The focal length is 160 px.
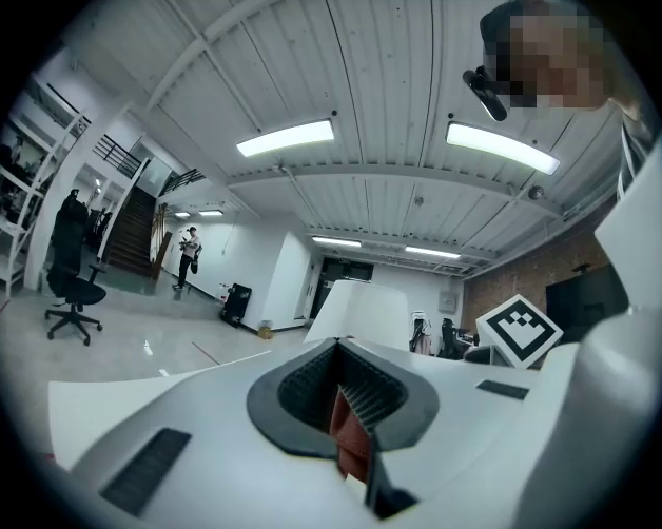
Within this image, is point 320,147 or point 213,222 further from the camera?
point 213,222

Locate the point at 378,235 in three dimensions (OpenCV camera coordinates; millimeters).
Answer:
(1119, -677, 3585)

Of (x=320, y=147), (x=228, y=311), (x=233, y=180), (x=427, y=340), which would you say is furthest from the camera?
(x=228, y=311)

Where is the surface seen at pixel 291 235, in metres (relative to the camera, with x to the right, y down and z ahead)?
(-0.920, -0.674, 3.605)

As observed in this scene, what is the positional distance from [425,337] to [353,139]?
2.47 metres

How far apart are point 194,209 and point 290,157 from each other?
419.1 centimetres

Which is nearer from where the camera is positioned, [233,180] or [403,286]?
[233,180]

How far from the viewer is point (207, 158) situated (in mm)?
2114

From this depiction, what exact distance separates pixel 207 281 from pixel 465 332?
6615 mm

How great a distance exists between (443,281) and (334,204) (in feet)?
13.10

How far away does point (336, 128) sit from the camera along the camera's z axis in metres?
1.46

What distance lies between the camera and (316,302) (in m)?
5.04

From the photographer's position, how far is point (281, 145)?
4.610 ft

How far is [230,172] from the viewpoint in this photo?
251.1 cm

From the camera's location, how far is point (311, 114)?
4.406ft

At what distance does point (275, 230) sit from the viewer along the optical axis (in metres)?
3.52

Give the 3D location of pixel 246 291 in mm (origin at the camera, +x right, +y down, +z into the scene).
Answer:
(-1800, 576, 3136)

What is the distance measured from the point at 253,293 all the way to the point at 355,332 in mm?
3445

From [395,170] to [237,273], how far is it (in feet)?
12.17

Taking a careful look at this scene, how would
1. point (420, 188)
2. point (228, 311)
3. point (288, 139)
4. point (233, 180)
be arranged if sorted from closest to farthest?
1. point (288, 139)
2. point (420, 188)
3. point (233, 180)
4. point (228, 311)

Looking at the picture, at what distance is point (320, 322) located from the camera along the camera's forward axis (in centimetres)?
25.0

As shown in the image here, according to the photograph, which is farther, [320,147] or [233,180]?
[233,180]

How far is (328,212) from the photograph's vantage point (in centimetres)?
327.3
